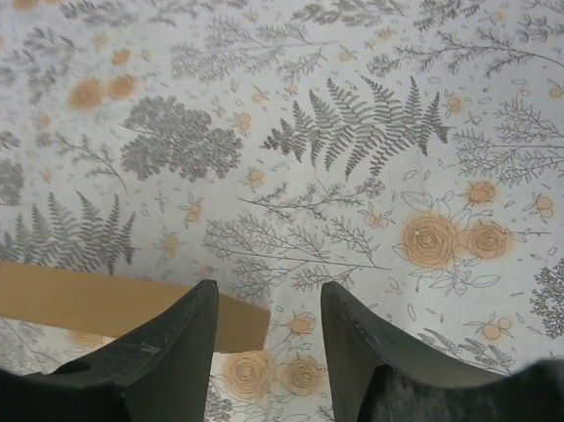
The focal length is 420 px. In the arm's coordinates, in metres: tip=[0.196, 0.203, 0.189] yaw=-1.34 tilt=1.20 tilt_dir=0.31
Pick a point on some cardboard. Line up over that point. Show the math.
Cardboard: pixel (95, 303)
Where the gripper would land: (322, 336)
Error right in the picture ≈ -0.103 m
Error up in the picture ≈ 0.008 m
Picture right, in the arm's axes = (cos(yaw), sin(yaw)) = (cos(-1.34), sin(-1.34)) = (0.229, -0.973)
Picture up, in the arm's axes = (-sin(yaw), cos(yaw)) = (0.973, 0.229)
Move = error right × picture right + error up × picture up = -0.103 × (0.229, -0.973) + 0.008 × (0.973, 0.229) = (-0.016, 0.102) m
Target = tip + move = (0.196, 0.203) + (-0.016, 0.102) = (0.180, 0.305) m
Length of the move = √((-0.016)² + 0.102²) = 0.103 m
Lined up to begin with (within 0.02 m)? 0.103 ≥ 0.02, so no
